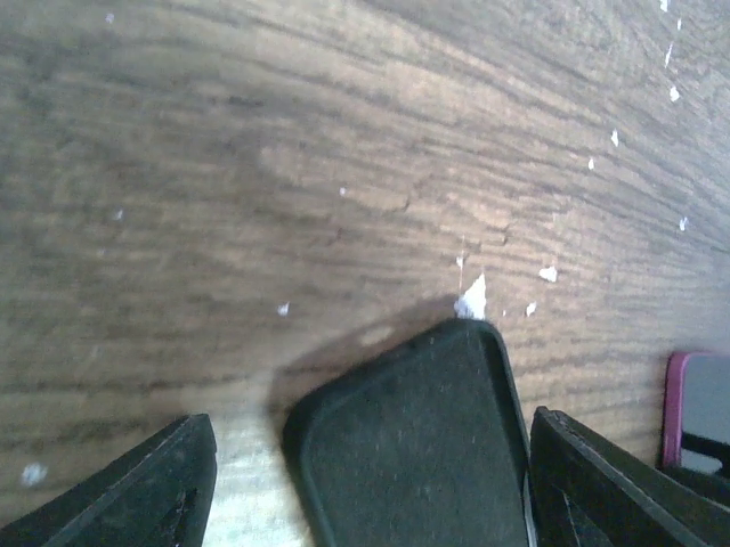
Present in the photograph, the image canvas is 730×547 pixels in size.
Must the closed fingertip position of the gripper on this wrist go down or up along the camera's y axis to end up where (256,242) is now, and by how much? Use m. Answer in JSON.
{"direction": "up", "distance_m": 0.043}

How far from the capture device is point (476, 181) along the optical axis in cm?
14.9

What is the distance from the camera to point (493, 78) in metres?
0.153

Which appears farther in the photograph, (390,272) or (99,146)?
(390,272)

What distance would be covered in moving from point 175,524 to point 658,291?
232 millimetres

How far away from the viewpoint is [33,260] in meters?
0.085

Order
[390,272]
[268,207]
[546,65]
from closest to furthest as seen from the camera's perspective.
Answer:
[268,207] < [390,272] < [546,65]

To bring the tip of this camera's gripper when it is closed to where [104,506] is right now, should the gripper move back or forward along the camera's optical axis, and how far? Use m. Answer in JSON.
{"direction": "back", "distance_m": 0.035}

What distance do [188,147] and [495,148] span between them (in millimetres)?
101

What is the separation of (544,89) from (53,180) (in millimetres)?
161

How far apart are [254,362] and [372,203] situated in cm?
5.4

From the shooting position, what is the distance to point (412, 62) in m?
0.134

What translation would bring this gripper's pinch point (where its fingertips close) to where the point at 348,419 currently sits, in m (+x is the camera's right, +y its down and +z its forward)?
(-0.006, 0.003, 0.023)

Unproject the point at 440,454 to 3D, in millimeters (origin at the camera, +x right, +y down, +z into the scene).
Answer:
(22, 55, 138)

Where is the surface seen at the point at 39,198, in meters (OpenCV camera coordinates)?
(-0.064, -0.015, 0.085)

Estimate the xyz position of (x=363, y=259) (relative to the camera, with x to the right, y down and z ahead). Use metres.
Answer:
(-0.002, -0.005, 0.126)

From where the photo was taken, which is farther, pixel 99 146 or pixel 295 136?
pixel 295 136

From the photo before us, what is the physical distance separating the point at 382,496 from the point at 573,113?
159 millimetres

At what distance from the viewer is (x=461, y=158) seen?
14.5cm

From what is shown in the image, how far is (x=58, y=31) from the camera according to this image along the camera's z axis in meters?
0.086

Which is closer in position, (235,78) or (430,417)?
(235,78)

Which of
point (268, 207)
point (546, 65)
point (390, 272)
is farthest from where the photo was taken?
point (546, 65)

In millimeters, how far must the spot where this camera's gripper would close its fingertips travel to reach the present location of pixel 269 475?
35

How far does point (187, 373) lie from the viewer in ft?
0.332

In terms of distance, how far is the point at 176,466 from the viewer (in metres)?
0.080

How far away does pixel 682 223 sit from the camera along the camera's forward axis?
0.234 meters

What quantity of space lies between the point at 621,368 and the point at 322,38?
0.187 meters
